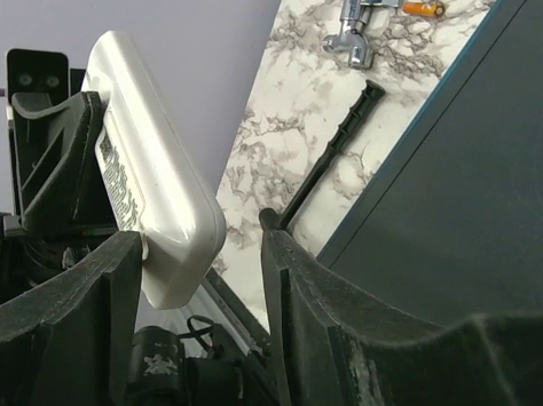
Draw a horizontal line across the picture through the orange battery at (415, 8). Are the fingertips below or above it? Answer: Below
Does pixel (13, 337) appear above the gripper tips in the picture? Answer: Nope
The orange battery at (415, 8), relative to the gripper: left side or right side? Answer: Right
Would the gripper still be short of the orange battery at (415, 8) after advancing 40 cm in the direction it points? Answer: Nope
